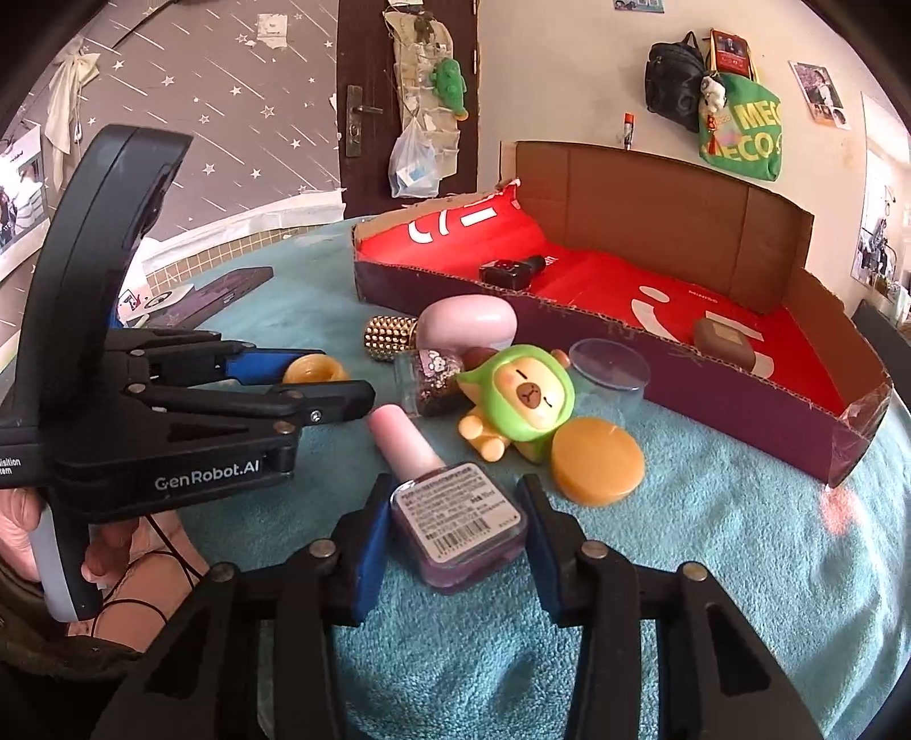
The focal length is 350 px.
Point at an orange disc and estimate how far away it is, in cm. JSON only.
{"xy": [596, 461], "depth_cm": 11.6}
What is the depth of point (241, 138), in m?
0.54
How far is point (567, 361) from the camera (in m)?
0.14
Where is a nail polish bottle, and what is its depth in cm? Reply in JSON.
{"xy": [463, 527], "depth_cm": 9.3}
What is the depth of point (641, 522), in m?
0.11
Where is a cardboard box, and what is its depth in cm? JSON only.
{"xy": [694, 224], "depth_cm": 27.8}
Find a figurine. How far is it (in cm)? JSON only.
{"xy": [523, 394], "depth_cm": 12.4}
